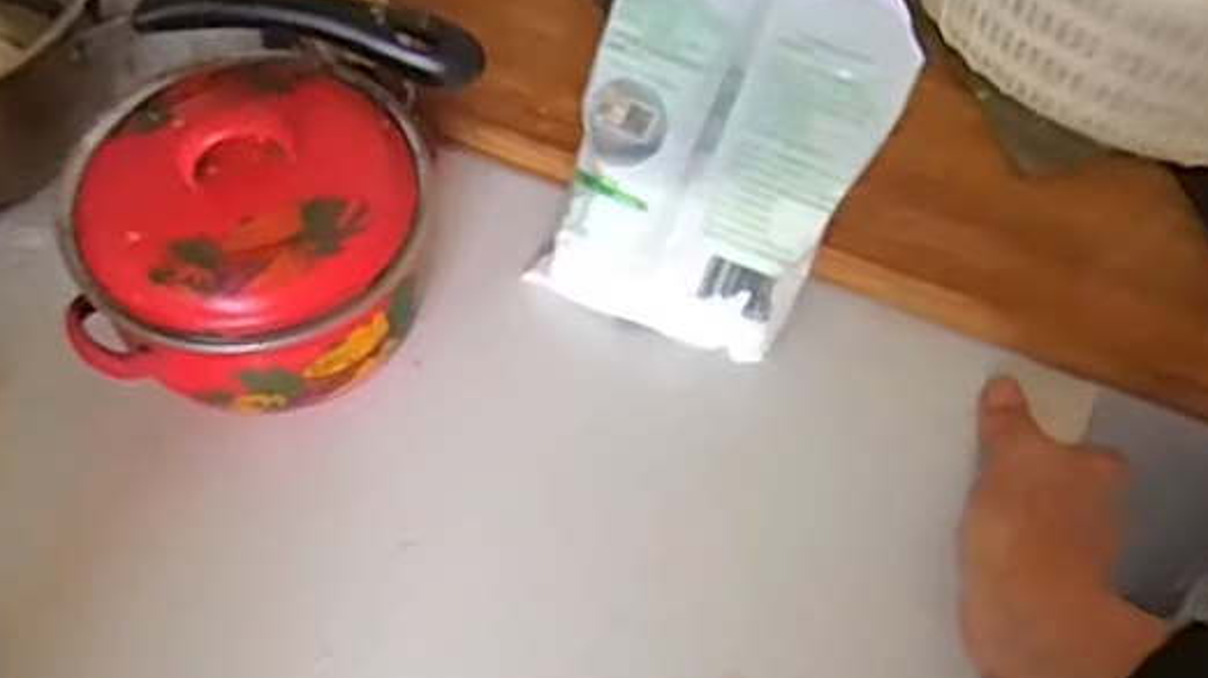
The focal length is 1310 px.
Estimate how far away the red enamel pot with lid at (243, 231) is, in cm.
50.7
